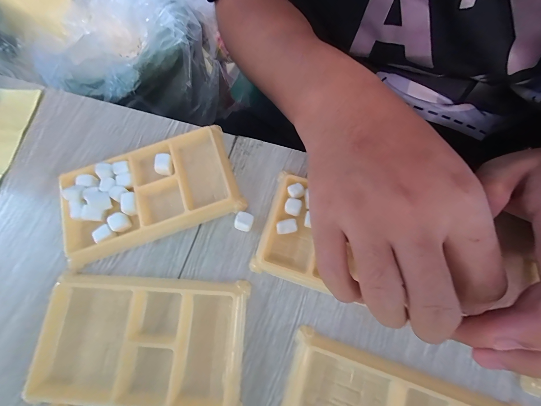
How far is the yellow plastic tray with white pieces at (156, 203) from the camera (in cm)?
18.5
